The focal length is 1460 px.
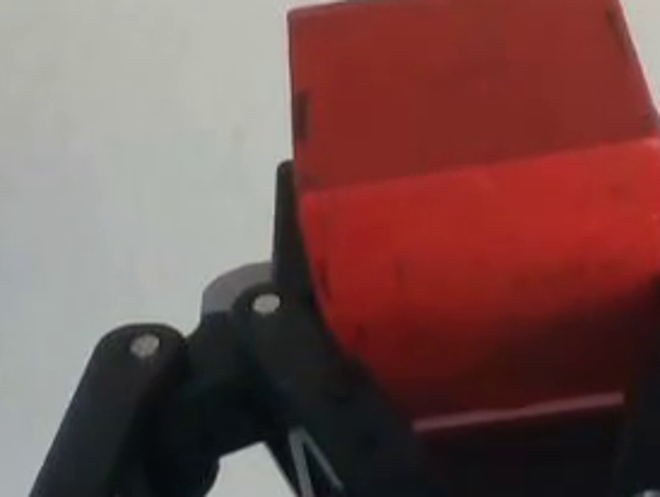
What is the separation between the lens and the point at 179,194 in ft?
1.95

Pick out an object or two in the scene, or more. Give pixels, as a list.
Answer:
- red cube (475, 201)

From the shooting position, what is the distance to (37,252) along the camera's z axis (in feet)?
1.95

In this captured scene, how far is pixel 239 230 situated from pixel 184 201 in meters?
0.03

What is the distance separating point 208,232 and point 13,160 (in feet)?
0.28

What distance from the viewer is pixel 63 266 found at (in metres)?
0.60

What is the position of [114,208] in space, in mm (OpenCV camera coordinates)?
(-87, -16, 591)

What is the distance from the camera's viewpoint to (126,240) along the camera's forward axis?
60.1 cm

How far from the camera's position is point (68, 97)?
55.8 centimetres

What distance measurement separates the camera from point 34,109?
0.56 metres

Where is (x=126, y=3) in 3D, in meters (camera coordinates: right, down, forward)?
(-0.074, -0.088, 0.542)

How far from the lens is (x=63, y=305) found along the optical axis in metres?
0.61

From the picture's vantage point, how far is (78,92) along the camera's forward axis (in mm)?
557
